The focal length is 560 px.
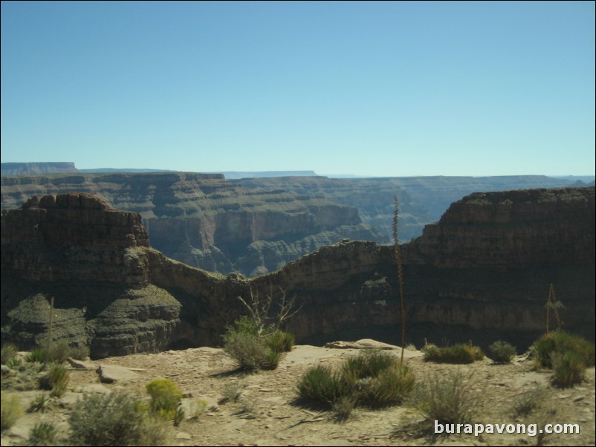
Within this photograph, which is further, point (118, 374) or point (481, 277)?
point (481, 277)

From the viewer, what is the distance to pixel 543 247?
4972 centimetres

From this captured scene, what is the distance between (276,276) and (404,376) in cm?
3796

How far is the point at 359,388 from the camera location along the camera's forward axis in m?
11.9

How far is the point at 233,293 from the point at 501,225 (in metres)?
25.3

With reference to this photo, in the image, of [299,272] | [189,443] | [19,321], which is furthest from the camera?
[299,272]

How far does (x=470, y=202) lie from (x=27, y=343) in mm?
39810

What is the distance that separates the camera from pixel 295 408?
1187 centimetres

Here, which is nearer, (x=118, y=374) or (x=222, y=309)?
(x=118, y=374)

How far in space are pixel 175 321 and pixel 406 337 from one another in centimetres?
1915

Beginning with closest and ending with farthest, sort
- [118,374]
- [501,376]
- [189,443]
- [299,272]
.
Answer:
1. [189,443]
2. [501,376]
3. [118,374]
4. [299,272]

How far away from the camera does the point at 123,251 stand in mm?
47281

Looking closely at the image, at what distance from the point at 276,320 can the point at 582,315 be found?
27.7 meters

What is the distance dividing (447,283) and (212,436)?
141ft

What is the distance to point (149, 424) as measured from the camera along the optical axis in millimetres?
9789

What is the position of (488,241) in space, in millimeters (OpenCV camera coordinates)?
(17586, 1680, 51625)

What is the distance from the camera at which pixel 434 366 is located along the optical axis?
1490 centimetres

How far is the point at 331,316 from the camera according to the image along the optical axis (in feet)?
162

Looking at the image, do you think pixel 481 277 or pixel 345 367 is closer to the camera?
pixel 345 367

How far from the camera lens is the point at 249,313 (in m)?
46.4

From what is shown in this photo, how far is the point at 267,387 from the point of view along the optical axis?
13578 millimetres

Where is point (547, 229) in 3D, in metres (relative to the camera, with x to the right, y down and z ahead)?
(22.07, 0.49, 49.53)

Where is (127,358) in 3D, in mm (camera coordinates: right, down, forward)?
(-5986, 4734, 19641)
